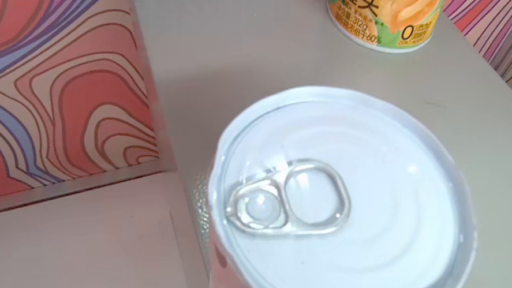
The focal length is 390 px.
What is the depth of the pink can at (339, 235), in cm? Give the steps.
Actual size ≈ 7.1 cm
Opposite edges: (211, 239), (476, 232)
Size in pixels = sqrt((476 - 211)^2 + (239 - 232)^2) = 265 px
Depth = focal length * actual size / size in pixels = 390 * 7.1 / 265 = 10.4 cm
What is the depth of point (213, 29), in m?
0.23
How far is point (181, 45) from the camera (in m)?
0.22
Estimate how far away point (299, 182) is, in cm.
10.8
